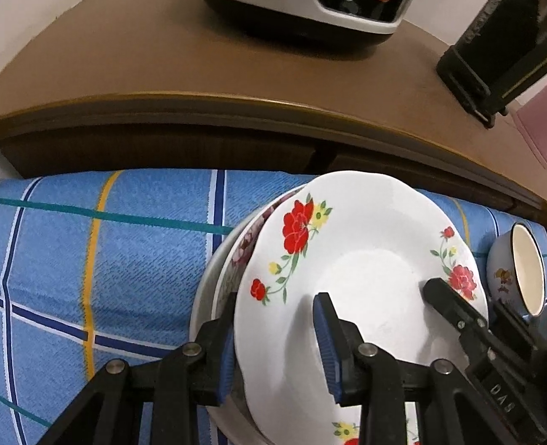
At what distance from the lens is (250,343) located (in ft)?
0.305

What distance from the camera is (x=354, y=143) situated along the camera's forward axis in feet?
0.608

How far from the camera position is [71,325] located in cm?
11.2

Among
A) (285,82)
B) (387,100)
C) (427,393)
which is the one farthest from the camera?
(387,100)

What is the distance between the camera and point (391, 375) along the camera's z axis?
6.2 centimetres

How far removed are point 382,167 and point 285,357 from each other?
7.04 inches

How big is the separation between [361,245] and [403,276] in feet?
0.131

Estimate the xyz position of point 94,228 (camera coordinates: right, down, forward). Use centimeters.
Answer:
(-11.5, 0.3, 13.7)

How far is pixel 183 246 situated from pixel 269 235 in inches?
2.45

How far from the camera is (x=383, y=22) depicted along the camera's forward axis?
159 mm

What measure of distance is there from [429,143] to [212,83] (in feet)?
0.573

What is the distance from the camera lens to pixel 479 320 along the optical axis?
0.113m

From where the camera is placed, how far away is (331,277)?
5.56 inches

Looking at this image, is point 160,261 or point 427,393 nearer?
point 427,393

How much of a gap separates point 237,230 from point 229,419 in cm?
11.0

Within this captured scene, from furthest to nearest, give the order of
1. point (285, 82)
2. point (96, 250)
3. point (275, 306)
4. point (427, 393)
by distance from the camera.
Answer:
point (285, 82), point (96, 250), point (275, 306), point (427, 393)

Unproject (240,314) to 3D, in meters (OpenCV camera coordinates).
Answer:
(-0.013, 0.035, 0.095)

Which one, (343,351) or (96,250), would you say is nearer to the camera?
(343,351)

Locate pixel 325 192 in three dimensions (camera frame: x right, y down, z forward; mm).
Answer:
(27, -16, 133)

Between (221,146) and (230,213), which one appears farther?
(221,146)

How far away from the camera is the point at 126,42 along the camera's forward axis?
0.516ft

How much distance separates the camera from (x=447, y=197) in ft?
0.763

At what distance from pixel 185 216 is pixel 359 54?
0.225 metres
